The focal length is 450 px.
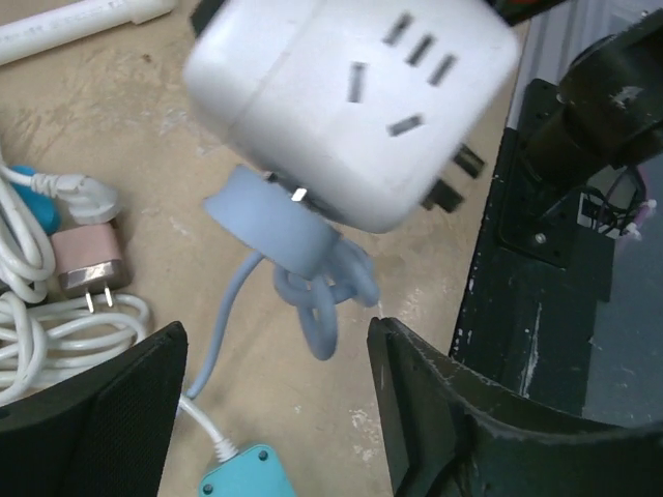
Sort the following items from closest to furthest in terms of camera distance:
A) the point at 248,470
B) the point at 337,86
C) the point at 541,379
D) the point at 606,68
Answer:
the point at 337,86 < the point at 248,470 < the point at 606,68 < the point at 541,379

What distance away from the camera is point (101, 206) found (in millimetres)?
302

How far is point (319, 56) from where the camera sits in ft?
0.306

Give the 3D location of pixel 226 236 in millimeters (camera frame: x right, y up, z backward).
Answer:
(-83, 9, -348)

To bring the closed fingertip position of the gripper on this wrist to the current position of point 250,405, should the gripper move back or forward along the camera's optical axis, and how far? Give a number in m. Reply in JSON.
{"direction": "forward", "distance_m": 0.161}

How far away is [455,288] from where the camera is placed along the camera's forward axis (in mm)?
376

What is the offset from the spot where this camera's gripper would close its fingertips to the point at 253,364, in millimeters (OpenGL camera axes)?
(-42, -59, -171)

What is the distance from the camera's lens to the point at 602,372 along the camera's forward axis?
37.0 centimetres

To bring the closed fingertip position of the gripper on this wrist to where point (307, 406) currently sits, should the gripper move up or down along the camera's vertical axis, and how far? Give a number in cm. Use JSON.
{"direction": "down", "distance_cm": 8.8}

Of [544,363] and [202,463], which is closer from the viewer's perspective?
[202,463]

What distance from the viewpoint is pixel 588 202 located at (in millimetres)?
429

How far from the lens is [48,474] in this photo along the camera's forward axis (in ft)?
0.205

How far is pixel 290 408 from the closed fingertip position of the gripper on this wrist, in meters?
0.189

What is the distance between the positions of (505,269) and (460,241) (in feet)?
0.145

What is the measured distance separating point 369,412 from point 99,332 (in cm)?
20.0

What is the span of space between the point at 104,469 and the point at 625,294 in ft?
1.449

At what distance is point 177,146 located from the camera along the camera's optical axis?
1.200 feet

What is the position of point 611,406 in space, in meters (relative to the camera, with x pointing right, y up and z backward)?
(0.222, -0.126, -0.361)

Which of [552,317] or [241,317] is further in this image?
[552,317]

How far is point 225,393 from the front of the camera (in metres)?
0.307

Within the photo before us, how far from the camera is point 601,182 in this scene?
0.438 meters

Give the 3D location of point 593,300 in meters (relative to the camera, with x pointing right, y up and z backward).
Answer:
(0.225, -0.045, -0.393)

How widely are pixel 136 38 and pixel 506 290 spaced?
1.298ft

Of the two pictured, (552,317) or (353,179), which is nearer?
(353,179)

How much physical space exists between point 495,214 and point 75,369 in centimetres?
35.5

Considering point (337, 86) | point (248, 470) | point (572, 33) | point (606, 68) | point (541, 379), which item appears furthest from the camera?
point (572, 33)

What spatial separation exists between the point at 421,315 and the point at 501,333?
0.224ft
